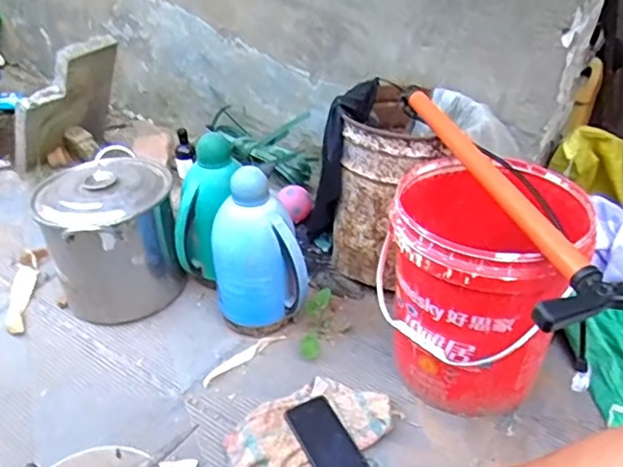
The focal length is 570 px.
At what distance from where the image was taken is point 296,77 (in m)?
1.757

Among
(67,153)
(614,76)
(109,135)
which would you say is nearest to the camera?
(67,153)

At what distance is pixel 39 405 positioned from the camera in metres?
1.052

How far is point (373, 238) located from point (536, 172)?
355mm

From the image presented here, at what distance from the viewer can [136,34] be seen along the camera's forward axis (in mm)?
2043

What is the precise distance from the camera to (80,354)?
1.153 m

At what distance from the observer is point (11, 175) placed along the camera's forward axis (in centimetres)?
181.5

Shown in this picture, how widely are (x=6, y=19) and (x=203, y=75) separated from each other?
44.81 inches

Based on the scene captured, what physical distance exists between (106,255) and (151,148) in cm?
82.2

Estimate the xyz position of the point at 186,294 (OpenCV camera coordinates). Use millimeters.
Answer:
(-281, 138, 1294)

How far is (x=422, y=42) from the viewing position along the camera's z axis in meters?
1.555

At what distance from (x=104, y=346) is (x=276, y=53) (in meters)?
1.030

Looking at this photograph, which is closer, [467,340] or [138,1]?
[467,340]

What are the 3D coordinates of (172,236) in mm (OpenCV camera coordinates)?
(-297, 5, 1231)

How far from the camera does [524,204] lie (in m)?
0.846

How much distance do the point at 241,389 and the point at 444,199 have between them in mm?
517

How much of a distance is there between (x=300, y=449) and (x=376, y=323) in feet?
1.142

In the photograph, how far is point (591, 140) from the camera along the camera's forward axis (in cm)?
148.5

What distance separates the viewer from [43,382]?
1.096 metres

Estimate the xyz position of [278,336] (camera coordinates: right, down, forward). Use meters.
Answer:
(-0.066, 0.210, 1.169)

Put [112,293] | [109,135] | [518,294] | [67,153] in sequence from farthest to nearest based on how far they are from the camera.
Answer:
[109,135] → [67,153] → [112,293] → [518,294]

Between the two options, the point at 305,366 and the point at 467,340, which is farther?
the point at 305,366

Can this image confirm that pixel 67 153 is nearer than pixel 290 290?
No
